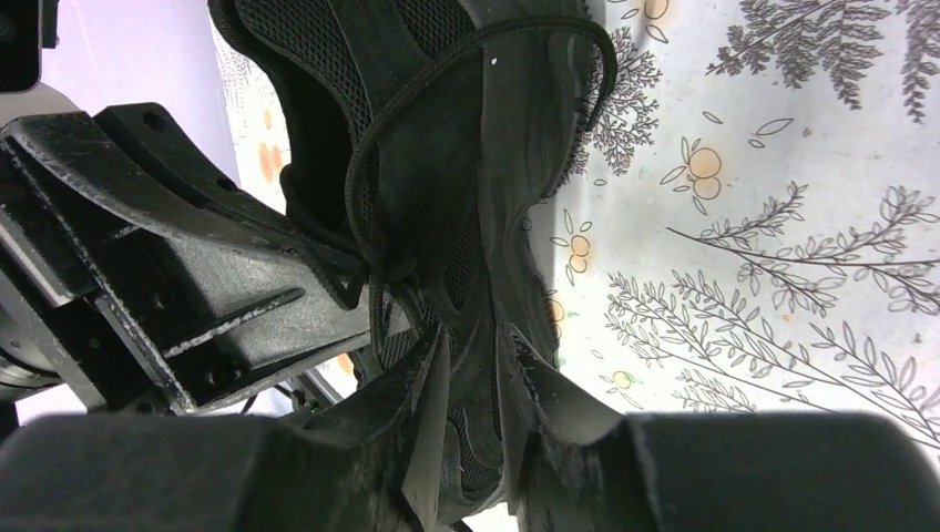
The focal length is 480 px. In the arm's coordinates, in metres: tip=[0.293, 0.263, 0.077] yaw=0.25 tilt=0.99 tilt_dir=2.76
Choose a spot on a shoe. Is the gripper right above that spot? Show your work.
Shoe: pixel (370, 63)
Going straight down, the gripper lands at: (612, 277)
Gap right in the picture ~ -0.029 m
Gap up in the picture ~ 0.078 m
Picture right, in the arm's axes = (cos(yaw), sin(yaw)) = (cos(0.25), sin(0.25)) = (0.969, 0.247)
Picture up, in the arm's axes = (-sin(yaw), cos(yaw)) = (-0.247, 0.969)
Move = gap right * picture right + gap up * picture up = -0.029 * (0.969, 0.247) + 0.078 * (-0.247, 0.969) = (-0.047, 0.068) m
Target = tip + move = (0.293, 0.263) + (-0.047, 0.068) = (0.246, 0.331) m
Distance to move = sqrt((-0.047)**2 + 0.068**2) = 0.083 m
Lined up (within 0.02 m)? 0.083 >= 0.02, so no
